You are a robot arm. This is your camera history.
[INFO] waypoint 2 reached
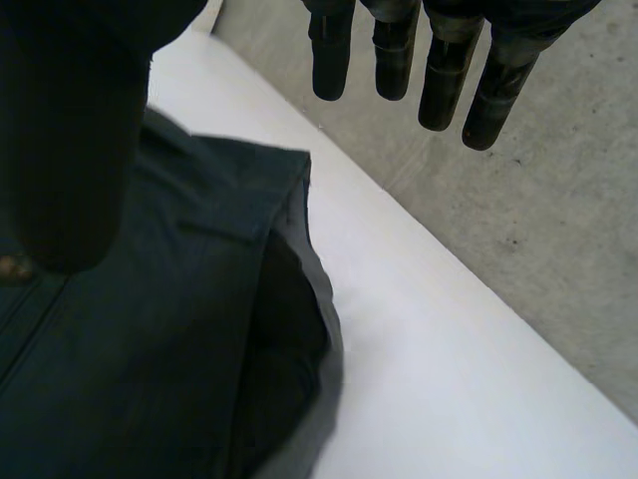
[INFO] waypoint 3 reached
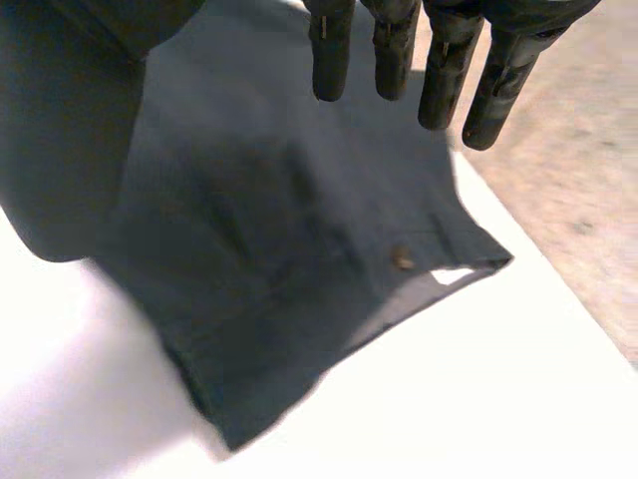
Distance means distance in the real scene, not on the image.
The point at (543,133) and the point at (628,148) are 11cm apart.
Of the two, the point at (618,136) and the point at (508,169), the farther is the point at (508,169).
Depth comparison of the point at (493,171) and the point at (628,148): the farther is the point at (493,171).
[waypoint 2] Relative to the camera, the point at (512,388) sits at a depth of 43cm.
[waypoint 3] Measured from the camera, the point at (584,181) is 58cm away.
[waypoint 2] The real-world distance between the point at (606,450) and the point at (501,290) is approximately 23cm.
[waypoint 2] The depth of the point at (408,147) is 66cm.
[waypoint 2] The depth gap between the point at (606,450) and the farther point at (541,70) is 10cm.
